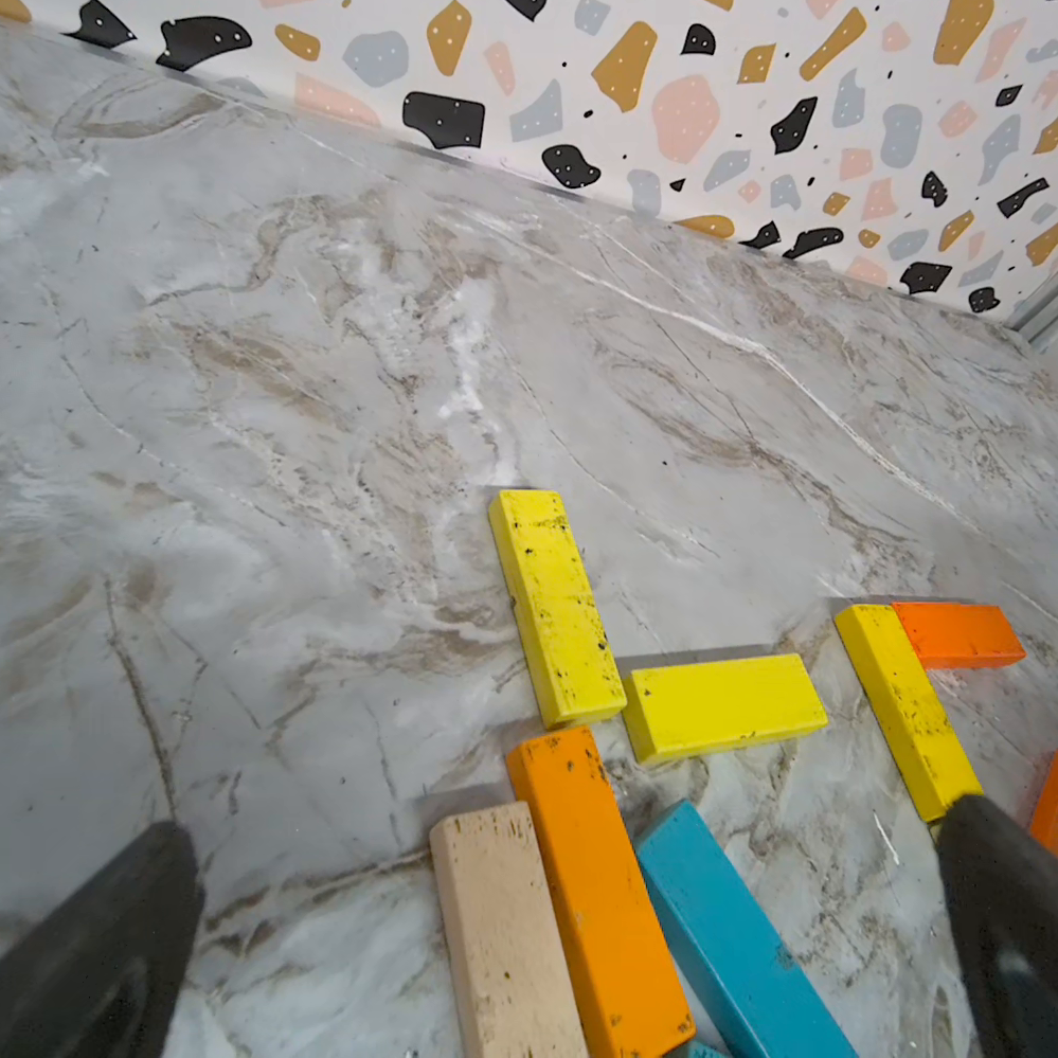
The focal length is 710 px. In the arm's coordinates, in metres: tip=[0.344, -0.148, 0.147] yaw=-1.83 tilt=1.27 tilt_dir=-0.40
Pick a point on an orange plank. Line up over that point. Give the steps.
Orange plank: pixel (621, 963)
Going straight down, the gripper lands at: (326, 1013)
Offset right in the image: about 0.080 m
Offset up in the image: about 0.014 m
Image right, in the arm's axes = (cos(yaw), sin(yaw)) = (cos(-1.83), sin(-1.83)) = (-0.256, -0.967)
Image up, in the arm's axes = (-sin(yaw), cos(yaw)) = (0.967, -0.256)
Move = offset right * image right + offset up * image up = 0.080 * (-0.256, -0.967) + 0.014 * (0.967, -0.256) = (-0.007, -0.081) m
New position = tip + move = (0.344, -0.148) + (-0.007, -0.081) = (0.337, -0.229) m
Distance to move = sqrt((-0.007)^2 + (-0.081)^2) = 0.081 m
Lined up before moving (within 0.02 m)? 0.081 >= 0.02, so no
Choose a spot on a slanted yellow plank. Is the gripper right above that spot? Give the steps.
Slanted yellow plank: pixel (903, 698)
Going straight down, the gripper lands at: (326, 1013)
Offset right in the image: about 0.233 m
Offset up in the image: about 0.118 m
Image right, in the arm's axes = (cos(yaw), sin(yaw)) = (cos(-1.83), sin(-1.83)) = (-0.256, -0.967)
Image up, in the arm's axes = (-sin(yaw), cos(yaw)) = (0.967, -0.256)
Move = offset right * image right + offset up * image up = 0.233 * (-0.256, -0.967) + 0.118 * (0.967, -0.256) = (0.054, -0.256) m
New position = tip + move = (0.344, -0.148) + (0.054, -0.256) = (0.398, -0.404) m
Distance to move = sqrt(0.054^2 + (-0.256)^2) = 0.262 m
Lined up (within 0.02 m)? 0.262 >= 0.02, so no
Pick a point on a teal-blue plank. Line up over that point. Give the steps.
Teal-blue plank: pixel (761, 1002)
Going straight down, the gripper lands at: (326, 1013)
Offset right in the image: about 0.128 m
Offset up in the image: about 0.007 m
Image right, in the arm's axes = (cos(yaw), sin(yaw)) = (cos(-1.83), sin(-1.83)) = (-0.256, -0.967)
Image up, in the arm's axes = (-sin(yaw), cos(yaw)) = (0.967, -0.256)
Move = offset right * image right + offset up * image up = 0.128 * (-0.256, -0.967) + 0.007 * (0.967, -0.256) = (-0.026, -0.126) m
New position = tip + move = (0.344, -0.148) + (-0.026, -0.126) = (0.318, -0.274) m
Distance to move = sqrt((-0.026)^2 + (-0.126)^2) = 0.129 m
Lined up before moving (within 0.02 m)? 0.129 >= 0.02, so no
